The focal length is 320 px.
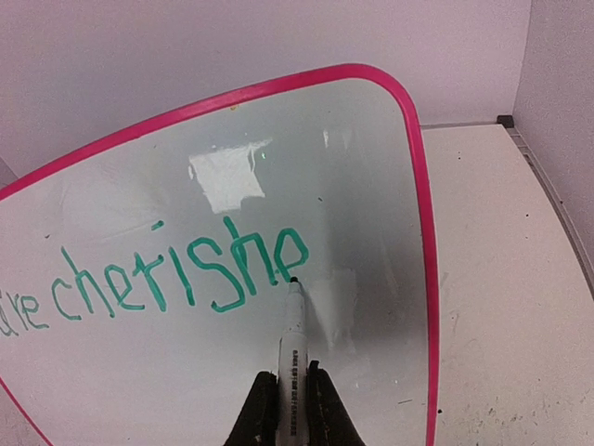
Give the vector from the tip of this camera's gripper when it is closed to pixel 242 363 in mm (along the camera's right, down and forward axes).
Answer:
(-27, 19, 57)

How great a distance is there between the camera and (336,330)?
0.141 m

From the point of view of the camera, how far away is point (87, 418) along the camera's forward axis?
0.181 meters

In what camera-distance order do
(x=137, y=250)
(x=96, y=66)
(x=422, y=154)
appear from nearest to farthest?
(x=422, y=154)
(x=137, y=250)
(x=96, y=66)

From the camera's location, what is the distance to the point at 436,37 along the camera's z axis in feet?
1.262

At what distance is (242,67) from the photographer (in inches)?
17.79

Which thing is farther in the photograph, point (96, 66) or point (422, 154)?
point (96, 66)

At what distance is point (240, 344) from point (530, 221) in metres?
0.372

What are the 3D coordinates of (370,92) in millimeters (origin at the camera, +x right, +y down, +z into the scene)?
(30, -49, 109)

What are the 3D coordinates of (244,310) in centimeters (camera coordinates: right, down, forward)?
(-2.1, 3.9, 14.1)

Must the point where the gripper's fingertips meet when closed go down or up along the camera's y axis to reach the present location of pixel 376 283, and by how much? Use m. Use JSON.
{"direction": "up", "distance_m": 0.026}

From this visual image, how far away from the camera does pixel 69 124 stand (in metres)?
0.534

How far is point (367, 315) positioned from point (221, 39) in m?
0.442

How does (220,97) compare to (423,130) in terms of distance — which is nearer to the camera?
(220,97)

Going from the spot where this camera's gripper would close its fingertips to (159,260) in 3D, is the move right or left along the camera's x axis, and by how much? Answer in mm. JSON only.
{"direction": "left", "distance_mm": 62}

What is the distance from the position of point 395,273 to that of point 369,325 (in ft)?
0.092

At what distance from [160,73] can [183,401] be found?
0.486 metres

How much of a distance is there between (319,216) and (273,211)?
1.8cm

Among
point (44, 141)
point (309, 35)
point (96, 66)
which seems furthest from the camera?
point (44, 141)

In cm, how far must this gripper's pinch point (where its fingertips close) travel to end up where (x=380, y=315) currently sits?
5.8

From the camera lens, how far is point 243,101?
0.374 ft

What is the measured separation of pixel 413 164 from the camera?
11.5 cm

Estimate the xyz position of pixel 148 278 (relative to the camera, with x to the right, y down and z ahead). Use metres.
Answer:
(-0.067, 0.026, 0.140)

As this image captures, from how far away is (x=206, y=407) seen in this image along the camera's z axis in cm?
16.3

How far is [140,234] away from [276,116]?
79mm

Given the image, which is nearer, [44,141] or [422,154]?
[422,154]

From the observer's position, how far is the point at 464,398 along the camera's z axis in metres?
0.229
